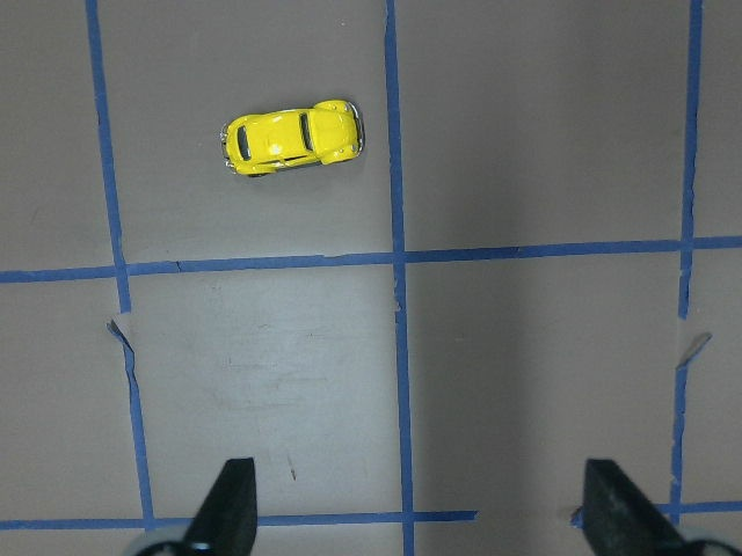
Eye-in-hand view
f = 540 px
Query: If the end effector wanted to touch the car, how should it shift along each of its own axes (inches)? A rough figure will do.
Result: left: 2, up: 6 and forward: 11
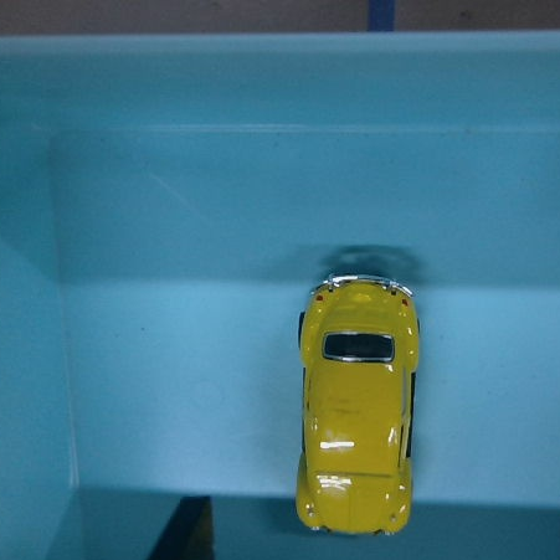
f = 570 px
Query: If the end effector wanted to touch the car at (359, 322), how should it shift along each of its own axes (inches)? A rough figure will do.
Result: left: 0, up: 2 and forward: 2
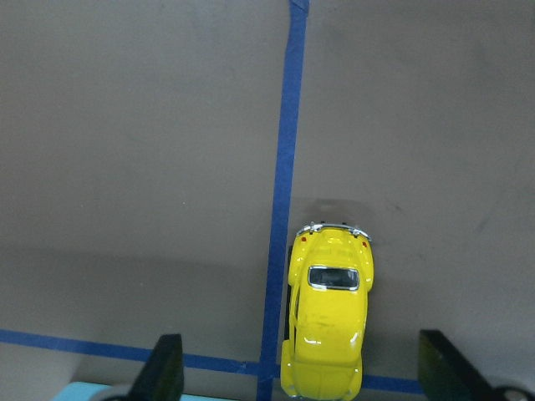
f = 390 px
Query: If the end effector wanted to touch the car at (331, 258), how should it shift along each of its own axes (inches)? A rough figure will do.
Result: right: 1, up: 1 and forward: 2
